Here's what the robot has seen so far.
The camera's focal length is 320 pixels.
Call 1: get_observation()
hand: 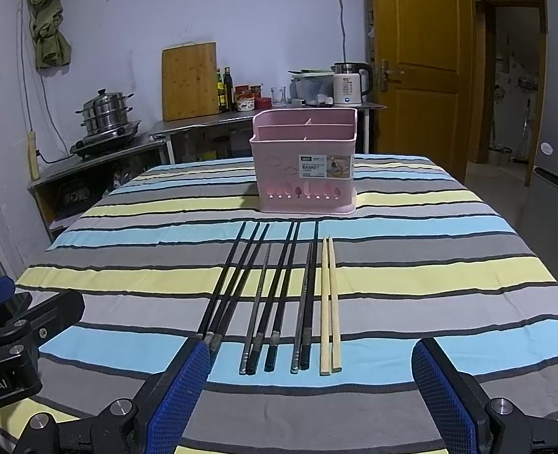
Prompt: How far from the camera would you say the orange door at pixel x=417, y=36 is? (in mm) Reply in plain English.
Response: It's 1494 millimeters away.

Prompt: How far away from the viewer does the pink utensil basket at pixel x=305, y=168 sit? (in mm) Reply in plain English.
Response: I'd say 430 millimeters.

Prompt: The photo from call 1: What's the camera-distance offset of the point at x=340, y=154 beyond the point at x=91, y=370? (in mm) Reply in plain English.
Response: The gap is 182 millimeters.

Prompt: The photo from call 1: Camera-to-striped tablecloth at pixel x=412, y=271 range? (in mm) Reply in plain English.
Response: The depth is 306 millimeters.

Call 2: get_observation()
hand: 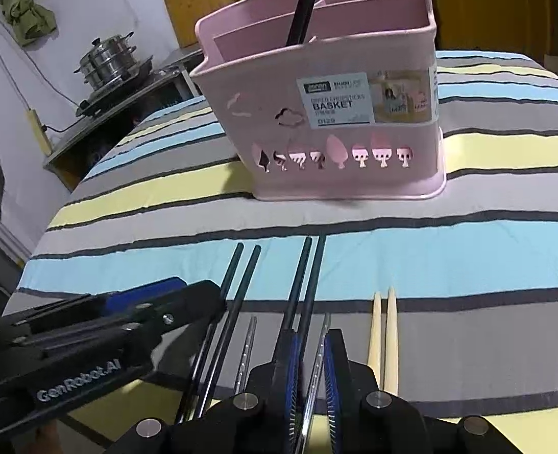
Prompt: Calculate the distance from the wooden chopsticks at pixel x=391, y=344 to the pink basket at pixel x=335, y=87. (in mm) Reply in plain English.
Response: About 131 millimeters, straight-line.

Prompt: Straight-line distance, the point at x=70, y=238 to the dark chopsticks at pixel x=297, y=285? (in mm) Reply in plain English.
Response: The distance is about 320 millimeters.

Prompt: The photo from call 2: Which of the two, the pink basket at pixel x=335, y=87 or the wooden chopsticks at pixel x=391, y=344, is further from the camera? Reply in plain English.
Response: It would be the pink basket.

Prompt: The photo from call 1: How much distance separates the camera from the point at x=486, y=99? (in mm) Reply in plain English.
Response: Somewhere near 2703 millimeters.

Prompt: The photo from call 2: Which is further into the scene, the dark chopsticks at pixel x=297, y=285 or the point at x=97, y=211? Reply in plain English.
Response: It's the point at x=97, y=211.

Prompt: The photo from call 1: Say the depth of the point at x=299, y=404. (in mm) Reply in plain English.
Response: 192 millimeters, roughly.

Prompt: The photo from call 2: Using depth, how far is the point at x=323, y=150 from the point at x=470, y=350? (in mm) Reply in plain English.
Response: Somewhere around 142 millimeters.

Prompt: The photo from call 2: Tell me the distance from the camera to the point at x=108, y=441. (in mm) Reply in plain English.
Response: It's roughly 138 millimeters from the lens.

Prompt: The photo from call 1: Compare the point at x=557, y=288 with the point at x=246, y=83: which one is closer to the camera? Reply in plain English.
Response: The point at x=557, y=288, by the look of it.

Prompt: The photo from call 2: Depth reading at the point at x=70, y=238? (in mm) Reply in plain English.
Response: I'd estimate 333 millimeters.

